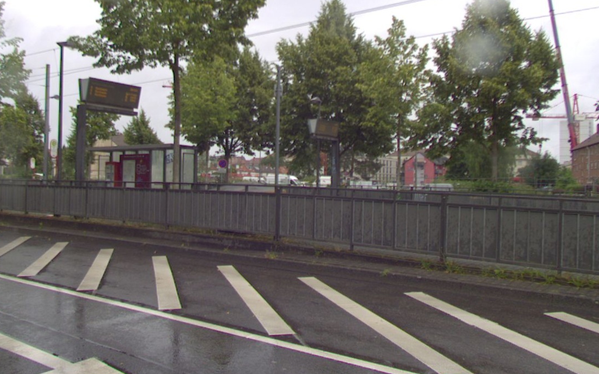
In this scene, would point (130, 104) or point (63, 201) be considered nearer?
point (63, 201)

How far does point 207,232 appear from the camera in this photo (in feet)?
34.7

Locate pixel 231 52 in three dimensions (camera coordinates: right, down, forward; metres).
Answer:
(-1.54, -2.93, 12.11)

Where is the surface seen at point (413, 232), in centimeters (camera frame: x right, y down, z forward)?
(160, 63, 811)

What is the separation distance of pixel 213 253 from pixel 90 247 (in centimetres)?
318

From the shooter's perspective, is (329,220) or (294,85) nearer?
(329,220)

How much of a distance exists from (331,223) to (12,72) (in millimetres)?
13408

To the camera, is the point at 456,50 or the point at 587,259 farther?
the point at 456,50

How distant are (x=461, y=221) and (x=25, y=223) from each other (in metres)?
11.3

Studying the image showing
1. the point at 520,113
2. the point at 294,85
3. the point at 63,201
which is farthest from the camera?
the point at 294,85

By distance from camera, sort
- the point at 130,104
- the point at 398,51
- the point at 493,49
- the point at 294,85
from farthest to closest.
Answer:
1. the point at 294,85
2. the point at 493,49
3. the point at 398,51
4. the point at 130,104

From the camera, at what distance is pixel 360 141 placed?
35578 millimetres

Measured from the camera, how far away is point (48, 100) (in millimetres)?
35018

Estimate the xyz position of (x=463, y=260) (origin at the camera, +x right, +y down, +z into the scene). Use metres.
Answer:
(2.25, 0.99, 7.96)

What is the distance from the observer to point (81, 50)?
11875 mm

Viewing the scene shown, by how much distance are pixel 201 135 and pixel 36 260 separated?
17420mm

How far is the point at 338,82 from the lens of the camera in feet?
106

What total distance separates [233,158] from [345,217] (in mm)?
35034

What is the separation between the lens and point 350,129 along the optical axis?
36.2 m

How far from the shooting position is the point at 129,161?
30472 millimetres

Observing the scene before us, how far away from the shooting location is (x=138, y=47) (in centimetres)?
1185

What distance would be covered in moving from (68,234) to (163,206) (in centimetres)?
276

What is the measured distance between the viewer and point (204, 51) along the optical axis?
1181cm
